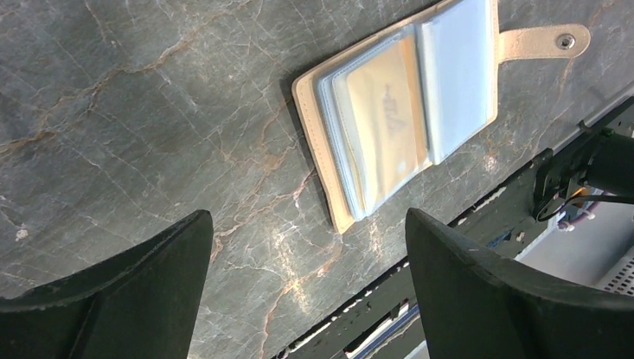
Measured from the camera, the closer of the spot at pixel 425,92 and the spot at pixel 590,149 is the spot at pixel 425,92.
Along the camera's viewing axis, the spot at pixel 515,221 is 38 cm out.
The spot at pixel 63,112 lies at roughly 13 cm from the camera.
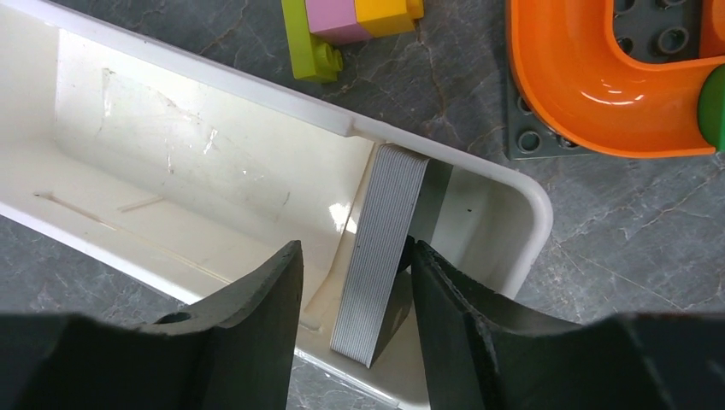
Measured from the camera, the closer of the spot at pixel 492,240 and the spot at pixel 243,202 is the spot at pixel 492,240.
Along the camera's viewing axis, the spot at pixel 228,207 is 21 cm out.
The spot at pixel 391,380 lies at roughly 14 cm from the camera.
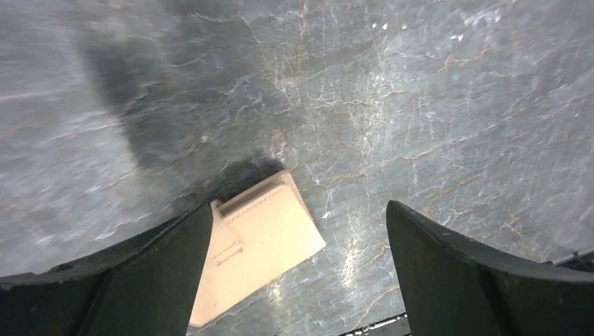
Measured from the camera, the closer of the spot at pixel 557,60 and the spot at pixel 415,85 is the spot at pixel 415,85.
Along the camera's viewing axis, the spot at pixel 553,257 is 43 cm out.
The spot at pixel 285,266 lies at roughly 21 cm from the camera.
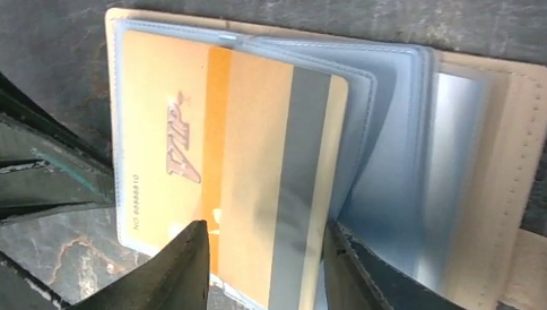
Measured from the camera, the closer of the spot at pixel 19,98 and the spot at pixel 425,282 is the spot at pixel 425,282.
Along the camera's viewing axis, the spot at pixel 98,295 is 9 cm out.
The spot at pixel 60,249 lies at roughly 28 cm from the camera.
